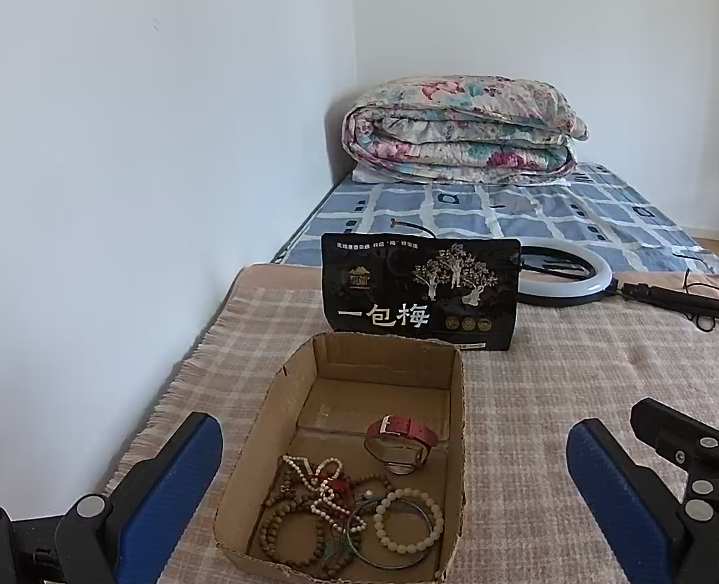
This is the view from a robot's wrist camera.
| the surface at x=351, y=60 / the surface at x=361, y=300 distance | 129 cm |
| the surface at x=644, y=417 to the surface at x=487, y=200 dist | 101 cm |
| camera range to the surface at x=361, y=300 | 51 cm |
| depth reading for the surface at x=386, y=191 | 118 cm |
| front-most of the surface at x=285, y=255, the surface at x=640, y=429 | The surface at x=640, y=429 |
| camera-to-surface at x=487, y=200 distance | 108 cm |
| the surface at x=644, y=417 depth | 14 cm |
